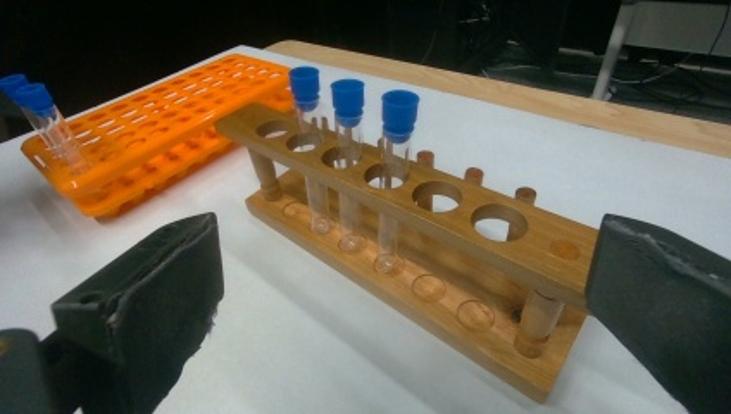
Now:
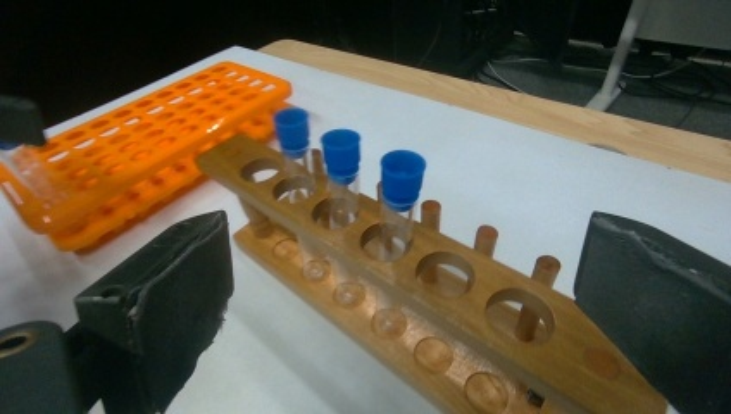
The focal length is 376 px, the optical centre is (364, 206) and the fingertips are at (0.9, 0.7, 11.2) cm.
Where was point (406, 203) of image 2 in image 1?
[402, 133]
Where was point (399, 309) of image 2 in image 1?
[397, 254]
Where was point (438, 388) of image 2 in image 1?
[434, 313]
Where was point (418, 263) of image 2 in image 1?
[414, 189]
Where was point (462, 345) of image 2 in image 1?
[454, 280]
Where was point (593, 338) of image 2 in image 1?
[558, 234]
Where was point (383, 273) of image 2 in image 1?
[383, 196]
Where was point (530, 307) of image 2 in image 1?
[509, 222]
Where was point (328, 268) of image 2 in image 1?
[333, 224]
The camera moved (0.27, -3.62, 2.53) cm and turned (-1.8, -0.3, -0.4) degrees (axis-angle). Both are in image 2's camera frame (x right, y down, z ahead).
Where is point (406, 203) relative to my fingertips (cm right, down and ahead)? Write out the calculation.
Match in image 1: (402, 133)
Lens distortion: small
Corrected for the turn = (402, 133) rotated by (1.8, 0.3, 0.4) degrees = (405, 121)
Parallax in y = 121 − 203 = -82 px
Pixels from centre = 121 − 206 = -85 px
Depth = (focal length × move down − pixels from centre × move ahead) ÷ parallax = (376 × (-3.62) − (-85) × 2.53) ÷ (-82) = (-1361.12 − (-215.05)) ÷ (-82) = -1146.07 ÷ (-82) = 14.0 cm
Right of the camera = (x − centre x) × depth ÷ focal length = (406 − 364) × 14.0 ÷ 376 = 1.6 cm
Down from the camera = (y − centre y) × depth ÷ focal length = (203 − 206) × 14.0 ÷ 376 = -0.1 cm
Offset = (right, down, depth) − fingertips = (1.6, -0.1, 14.0) − (0.9, 0.7, 11.2) = (0.7, -0.8, 2.8) cm
Between the fingers? no
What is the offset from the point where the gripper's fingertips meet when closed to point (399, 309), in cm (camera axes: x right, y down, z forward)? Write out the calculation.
Match in image 1: (397, 254)
Lens distortion: small
Corrected for the turn = (397, 254) rotated by (1.8, 0.3, 0.4) degrees = (399, 242)
Parallax in y = 242 − 309 = -67 px
Pixels from centre = 242 − 206 = 36 px
Depth = (focal length × move down − pixels from centre × move ahead) ÷ parallax = (376 × (-3.62) − 36 × 2.53) ÷ (-67) = (-1361.12 − 91.08) ÷ (-67) = -1452.2 ÷ (-67) = 21.7 cm
Right of the camera = (x − centre x) × depth ÷ focal length = (399 − 364) × 21.7 ÷ 376 = 2.0 cm
Down from the camera = (y − centre y) × depth ÷ focal length = (309 − 206) × 21.7 ÷ 376 = 5.9 cm
Offset = (right, down, depth) − fingertips = (2.0, 5.9, 21.7) − (0.9, 0.7, 11.2) = (1.1, 5.2, 10.5) cm
Between the fingers? no
